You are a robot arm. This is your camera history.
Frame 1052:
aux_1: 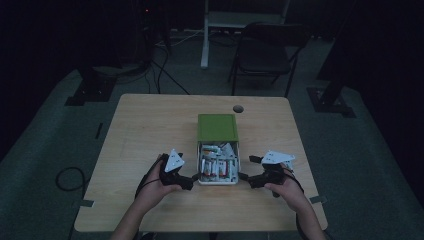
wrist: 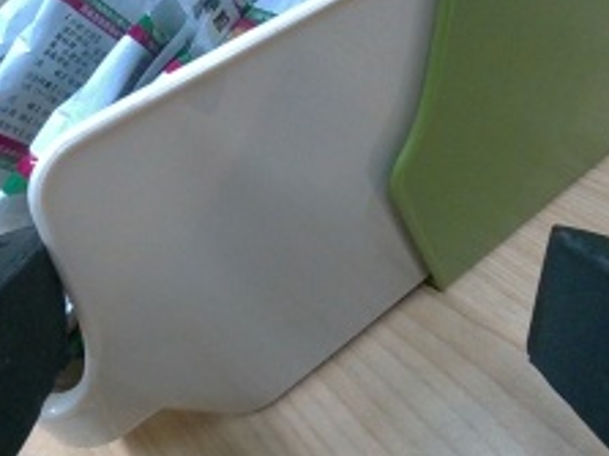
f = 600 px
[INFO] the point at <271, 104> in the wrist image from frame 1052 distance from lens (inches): 3.5
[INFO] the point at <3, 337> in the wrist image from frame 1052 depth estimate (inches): 2.7
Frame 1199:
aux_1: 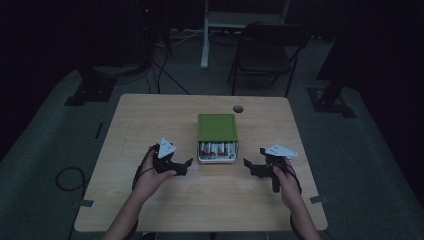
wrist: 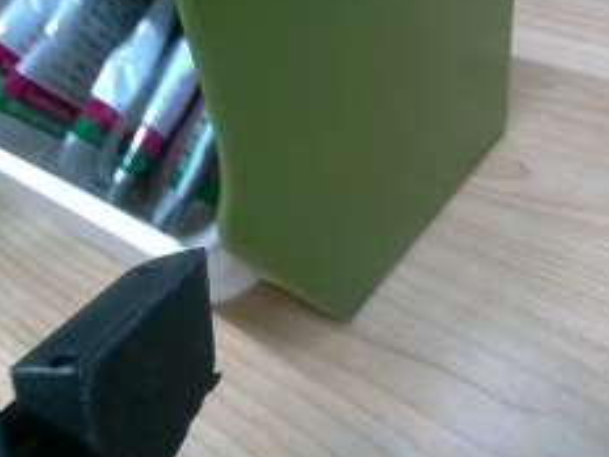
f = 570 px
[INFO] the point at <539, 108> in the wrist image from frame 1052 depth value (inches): 6.6
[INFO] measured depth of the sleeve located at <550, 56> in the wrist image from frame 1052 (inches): 6.1
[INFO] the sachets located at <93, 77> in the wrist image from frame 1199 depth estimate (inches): 7.8
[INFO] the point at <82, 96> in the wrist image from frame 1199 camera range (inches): 7.8
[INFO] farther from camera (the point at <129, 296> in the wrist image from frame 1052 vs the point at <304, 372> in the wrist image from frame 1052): point at <304, 372> in the wrist image from frame 1052
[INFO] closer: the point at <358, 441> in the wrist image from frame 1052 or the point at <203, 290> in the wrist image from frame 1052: point at <203, 290> in the wrist image from frame 1052
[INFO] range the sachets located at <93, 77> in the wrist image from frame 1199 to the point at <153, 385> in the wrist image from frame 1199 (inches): 5.8
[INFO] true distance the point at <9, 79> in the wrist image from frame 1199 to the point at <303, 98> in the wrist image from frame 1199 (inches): 4.1
